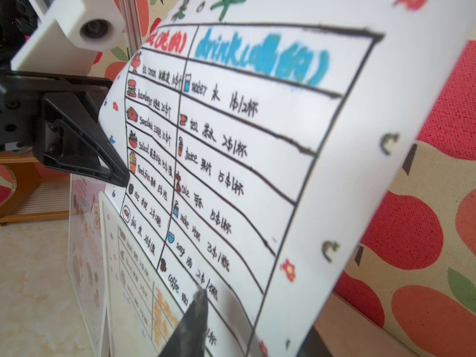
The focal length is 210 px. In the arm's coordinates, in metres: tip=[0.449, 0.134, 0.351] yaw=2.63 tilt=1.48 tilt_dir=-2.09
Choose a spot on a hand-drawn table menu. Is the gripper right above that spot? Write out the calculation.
Hand-drawn table menu: pixel (235, 107)
Spot straight below the gripper: (243, 301)
Offset right in the image ≈ -0.010 m
Offset up in the image ≈ 0.034 m
Image right, in the arm's axes = (cos(yaw), sin(yaw)) = (cos(2.63), sin(2.63)) = (-0.872, 0.490)
Image up, in the arm's axes = (-sin(yaw), cos(yaw)) = (-0.490, -0.872)
Move = offset right × image right + offset up × image up = -0.010 × (-0.872, 0.490) + 0.034 × (-0.490, -0.872) = (-0.008, -0.035) m
Target = tip + move = (0.449, 0.134) + (-0.008, -0.035) = (0.441, 0.099) m
Length of the move = √((-0.008)² + (-0.035)²) = 0.036 m
Lined up (within 0.02 m)? 0.036 ≥ 0.02, so no
